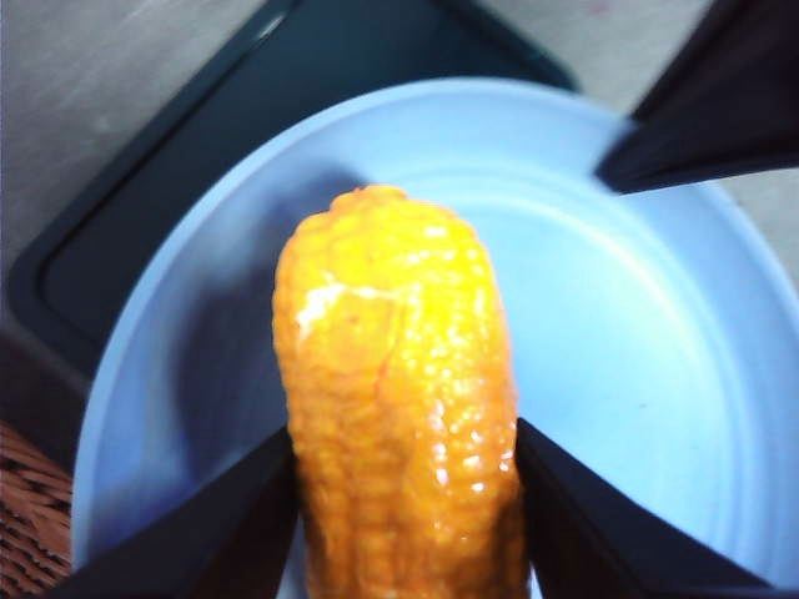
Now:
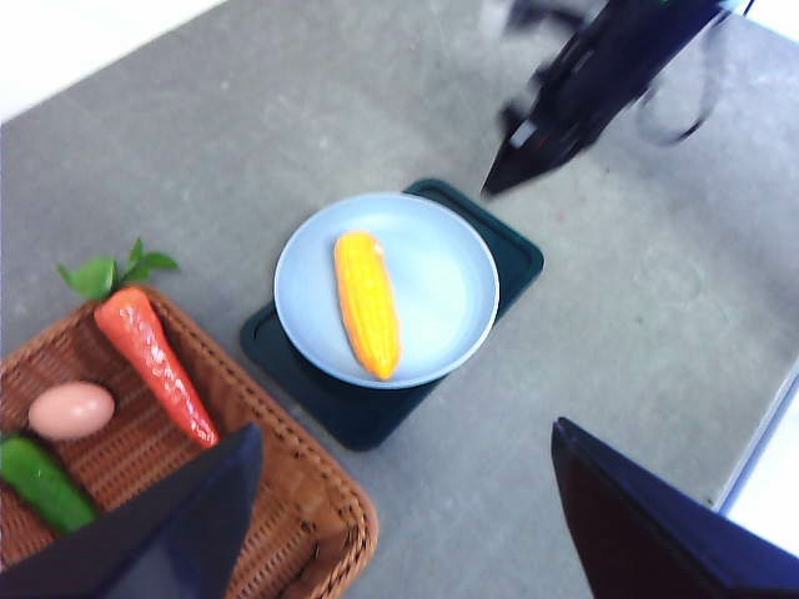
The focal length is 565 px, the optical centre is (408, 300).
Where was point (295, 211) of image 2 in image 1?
[94, 0]
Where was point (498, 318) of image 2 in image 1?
hidden
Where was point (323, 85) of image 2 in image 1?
out of view
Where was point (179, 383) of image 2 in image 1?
out of view
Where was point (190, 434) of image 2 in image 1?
out of view
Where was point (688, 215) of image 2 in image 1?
out of view
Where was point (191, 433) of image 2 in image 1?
out of view
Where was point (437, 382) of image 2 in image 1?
hidden
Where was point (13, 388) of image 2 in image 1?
out of view
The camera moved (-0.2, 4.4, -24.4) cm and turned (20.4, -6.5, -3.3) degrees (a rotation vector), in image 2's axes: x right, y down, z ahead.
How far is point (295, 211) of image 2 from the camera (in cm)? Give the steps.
Match in image 1: (94, 0)
Lens distortion: small
Corrected for the turn = (94, 0) rotated by (-20.4, 6.5, 3.3) degrees = (212, 221)
Shift in x = 212 - 295 = -83 px
Pixels from centre = 212 - 408 = -196 px
Depth = (focal length * move right - pixels from centre * move ahead) / shift = (565 * (-0.2) - (-196) * (-24.4)) / (-83) = (-113 - 4782.4) / (-83) = -4895.4 / (-83) = 59.0 cm
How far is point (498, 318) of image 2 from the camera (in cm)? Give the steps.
Match in image 1: hidden, so can't triangulate
Depth ~ 53.1 cm
